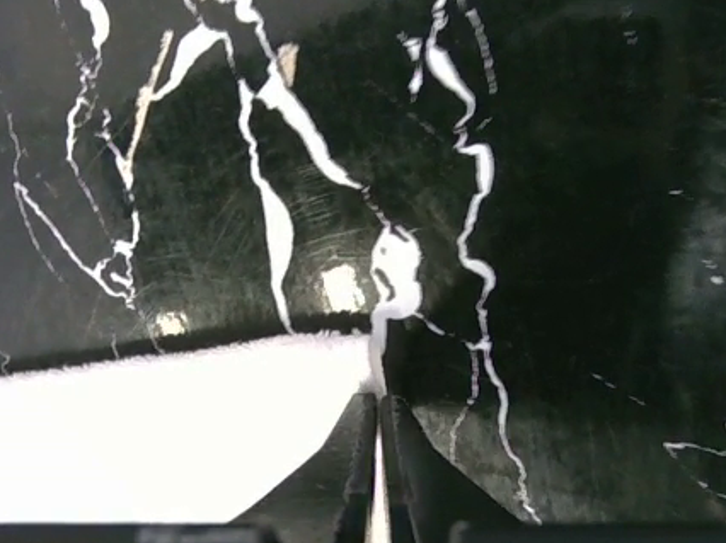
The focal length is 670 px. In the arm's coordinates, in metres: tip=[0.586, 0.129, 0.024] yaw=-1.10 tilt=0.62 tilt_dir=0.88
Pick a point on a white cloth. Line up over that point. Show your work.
White cloth: at (89, 419)
Where the gripper would land: (387, 396)
Gap right in the image ≈ -0.086 m
Gap up in the image ≈ -0.017 m
Image right, in the arm's axes = (cos(yaw), sin(yaw)) = (cos(-1.10), sin(-1.10)) = (0.454, -0.891)
Image up, in the arm's axes = (-sin(yaw), cos(yaw)) = (0.891, 0.454)
Move = gap right · image right + gap up · image up = -0.086 · (0.454, -0.891) + (-0.017) · (0.891, 0.454) = (-0.054, 0.069) m
Goal = tip + move = (0.586, 0.129) + (-0.054, 0.069) = (0.532, 0.198) m
Distance to move = √((-0.054)² + 0.069²) = 0.088 m
Lined up to begin with (within 0.02 m)? 0.088 ≥ 0.02, so no
